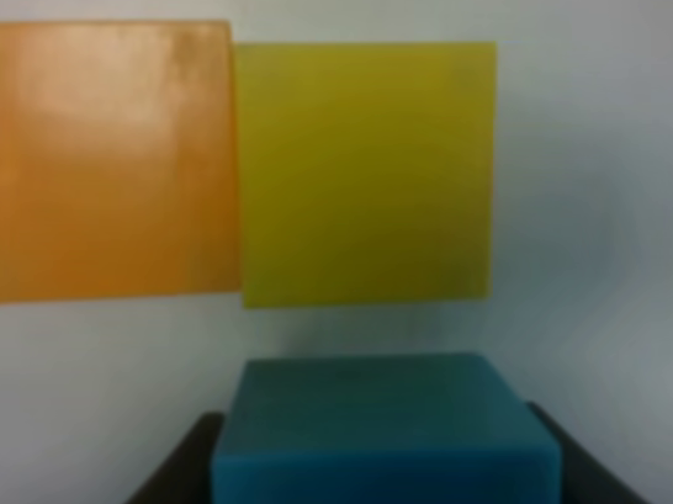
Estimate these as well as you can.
> quick q: point (x=255, y=321) under 0.067 m from the cam?
1) No 2) Yes
1)
> Depth to point (x=350, y=28), please.
1) 0.30 m 2) 0.04 m 3) 0.15 m 4) 0.08 m
3)
> depth from camera for point (x=132, y=349)
1) 0.08 m 2) 0.30 m 3) 0.15 m
3)
> Is point (x=393, y=319) less than 0.092 m out from the lens?
1) Yes 2) No
2)
> Less than 0.4 m between the lens and point (x=593, y=132)?
1) Yes 2) No
1)
